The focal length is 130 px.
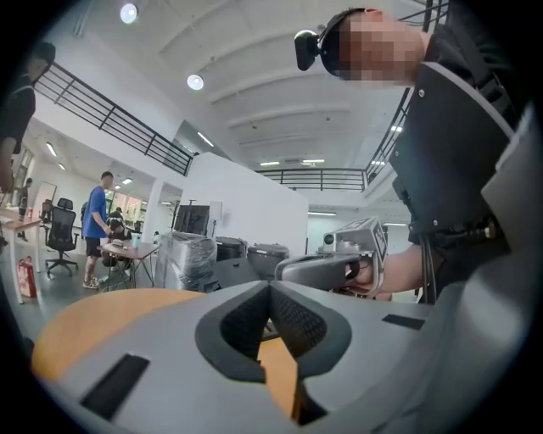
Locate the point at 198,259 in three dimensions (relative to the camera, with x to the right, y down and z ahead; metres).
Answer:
(-1.025, 0.672, 1.633)

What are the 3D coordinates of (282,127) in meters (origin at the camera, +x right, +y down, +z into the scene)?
(0.672, -4.929, 6.499)

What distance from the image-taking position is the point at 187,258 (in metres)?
1.506

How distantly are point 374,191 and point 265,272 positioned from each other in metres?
4.430

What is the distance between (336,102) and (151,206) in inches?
356.35

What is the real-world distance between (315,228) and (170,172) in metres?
7.206

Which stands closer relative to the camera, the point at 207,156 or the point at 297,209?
the point at 297,209

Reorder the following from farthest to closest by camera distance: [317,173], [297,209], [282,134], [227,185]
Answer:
[282,134]
[317,173]
[227,185]
[297,209]

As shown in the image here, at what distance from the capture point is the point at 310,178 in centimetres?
576.5

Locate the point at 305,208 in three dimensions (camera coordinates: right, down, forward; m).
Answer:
(0.922, -0.114, 3.322)

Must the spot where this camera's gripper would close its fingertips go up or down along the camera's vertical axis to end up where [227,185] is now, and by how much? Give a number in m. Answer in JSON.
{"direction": "up", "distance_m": 1.027}

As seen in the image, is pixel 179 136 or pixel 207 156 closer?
pixel 207 156

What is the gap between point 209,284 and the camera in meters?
1.317

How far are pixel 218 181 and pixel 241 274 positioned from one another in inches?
151.08

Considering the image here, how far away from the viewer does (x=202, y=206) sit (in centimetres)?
383.3

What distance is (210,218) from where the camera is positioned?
3.508 metres

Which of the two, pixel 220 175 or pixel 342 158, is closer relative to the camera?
pixel 220 175

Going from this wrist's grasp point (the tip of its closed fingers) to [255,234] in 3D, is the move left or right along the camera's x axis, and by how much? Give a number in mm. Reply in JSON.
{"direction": "left", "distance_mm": 421}

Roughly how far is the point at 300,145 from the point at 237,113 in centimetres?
428.9

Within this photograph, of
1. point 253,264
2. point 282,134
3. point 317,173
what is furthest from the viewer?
point 282,134

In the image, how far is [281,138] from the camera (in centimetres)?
731.7

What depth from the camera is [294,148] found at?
7.970 metres

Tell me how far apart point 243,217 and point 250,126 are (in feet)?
19.828

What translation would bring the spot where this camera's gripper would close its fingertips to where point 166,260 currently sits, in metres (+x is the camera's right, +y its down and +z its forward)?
(-1.537, 0.650, 1.404)

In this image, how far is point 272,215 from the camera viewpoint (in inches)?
138.70

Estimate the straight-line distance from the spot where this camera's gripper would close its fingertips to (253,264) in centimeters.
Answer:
225.6

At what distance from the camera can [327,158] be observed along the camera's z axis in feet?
26.813
